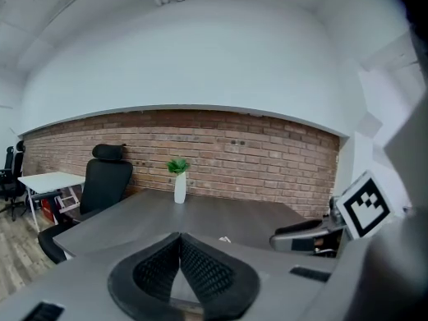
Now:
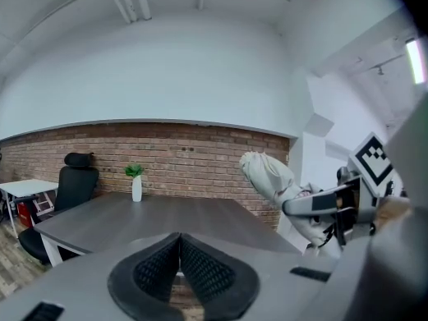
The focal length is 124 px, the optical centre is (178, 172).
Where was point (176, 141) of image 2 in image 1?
[224, 133]
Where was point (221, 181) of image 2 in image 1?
[273, 182]
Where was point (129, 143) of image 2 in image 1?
[168, 133]
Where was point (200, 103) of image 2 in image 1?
[255, 89]
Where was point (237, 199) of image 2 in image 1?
[287, 203]
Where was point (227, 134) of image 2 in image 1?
[282, 127]
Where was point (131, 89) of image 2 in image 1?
[172, 71]
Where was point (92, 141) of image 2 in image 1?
[124, 131]
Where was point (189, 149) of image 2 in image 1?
[239, 143]
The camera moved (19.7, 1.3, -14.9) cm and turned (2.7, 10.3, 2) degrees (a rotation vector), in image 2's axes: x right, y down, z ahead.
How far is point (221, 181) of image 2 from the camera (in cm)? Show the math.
Same point in image 1: (273, 182)
Lens distortion: too large to triangulate
Depth by eye ≈ 113.0 cm
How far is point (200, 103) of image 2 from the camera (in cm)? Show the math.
Same point in image 1: (255, 89)
Lens distortion: too large to triangulate
Depth by eye ≈ 94.6 cm
